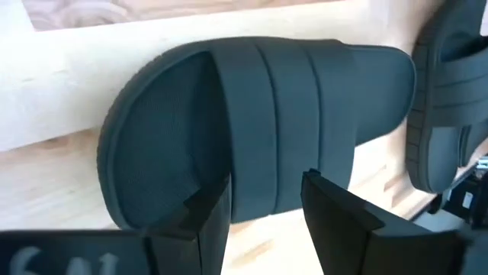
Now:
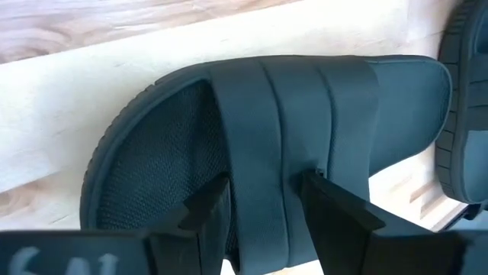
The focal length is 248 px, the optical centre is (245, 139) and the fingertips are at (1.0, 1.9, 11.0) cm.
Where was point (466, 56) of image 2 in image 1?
[432, 63]
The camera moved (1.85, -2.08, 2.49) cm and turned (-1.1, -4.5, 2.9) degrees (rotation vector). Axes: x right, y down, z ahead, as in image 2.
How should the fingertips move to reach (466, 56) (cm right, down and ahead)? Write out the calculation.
Same point in image 1: (432, 63)
Lens distortion: small
Without the rotation = (432, 63) rotated by (1.1, 4.5, -2.9) degrees = (461, 42)
Disparity in y = 42 − 56 = -14 px
Pixels from centre = 42 − 139 = -97 px
Depth = (focal length × move down − pixels from centre × move ahead) ÷ disparity = (248 × (-2.08) − (-97) × 2.49) ÷ (-14) = (-515.84 − (-241.53)) ÷ (-14) = -274.31 ÷ (-14) = 19.6 cm
Right of the camera ≈ 17.7 cm
Down from the camera ≈ -6.6 cm
From the fingertips = (right, down, depth) − fingertips = (17.7, -6.6, 19.6) − (1.0, 1.9, 11.0) = (16.7, -8.5, 8.6) cm
Is that point where the fingertips would close? no
